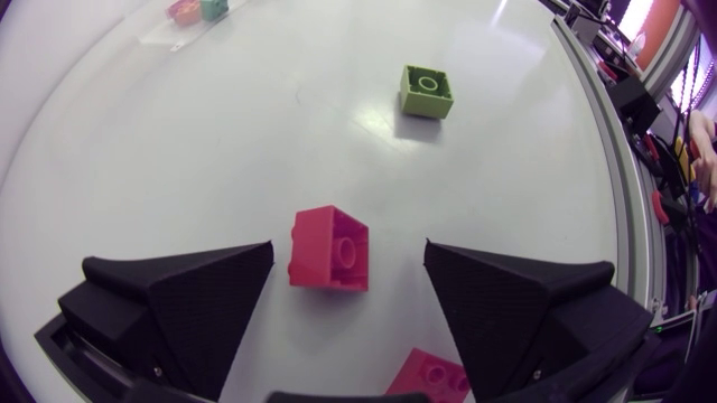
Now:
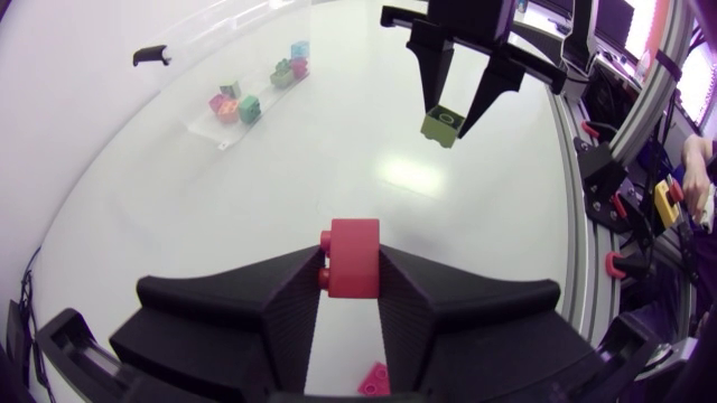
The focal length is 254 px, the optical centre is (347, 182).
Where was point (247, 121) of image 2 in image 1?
[209, 18]
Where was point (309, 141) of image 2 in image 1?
[288, 30]
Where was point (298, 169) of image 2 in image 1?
[271, 56]
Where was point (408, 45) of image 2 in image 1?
out of view
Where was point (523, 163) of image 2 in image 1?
[550, 83]
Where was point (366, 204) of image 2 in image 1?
[372, 92]
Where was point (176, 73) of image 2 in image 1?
out of view
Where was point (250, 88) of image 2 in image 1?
out of view
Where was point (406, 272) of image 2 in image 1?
on the gripper
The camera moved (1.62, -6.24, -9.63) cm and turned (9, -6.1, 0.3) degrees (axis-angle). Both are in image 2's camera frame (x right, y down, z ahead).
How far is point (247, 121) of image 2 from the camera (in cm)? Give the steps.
In image 1: (209, 18)
Lens distortion: too large to triangulate
Estimated depth ≈ 36.4 cm
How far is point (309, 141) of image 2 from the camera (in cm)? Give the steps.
In image 1: (288, 30)
Lens distortion: too large to triangulate
Estimated depth ≈ 34.6 cm
